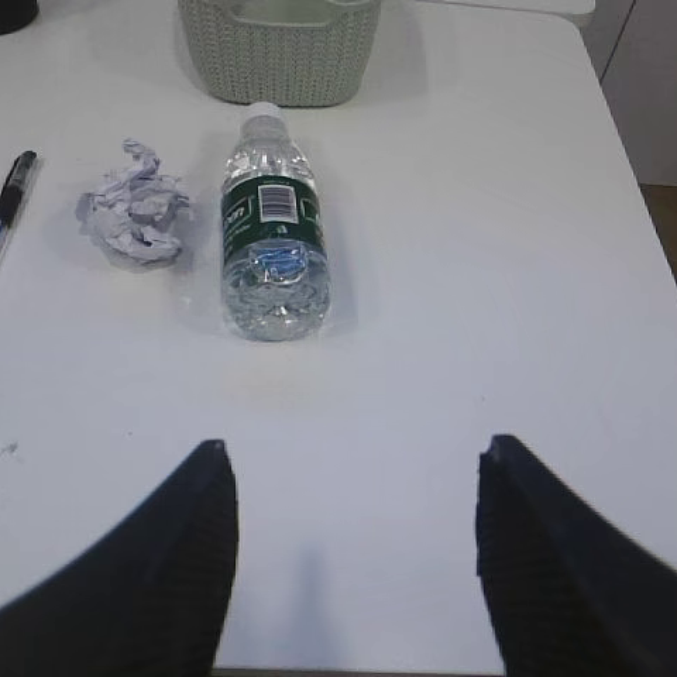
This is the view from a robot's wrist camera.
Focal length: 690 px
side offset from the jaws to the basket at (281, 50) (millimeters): 44 to the left
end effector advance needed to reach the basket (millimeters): 437
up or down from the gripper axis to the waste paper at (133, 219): down
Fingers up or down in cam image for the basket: up
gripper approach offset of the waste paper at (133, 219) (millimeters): 298
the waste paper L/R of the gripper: left
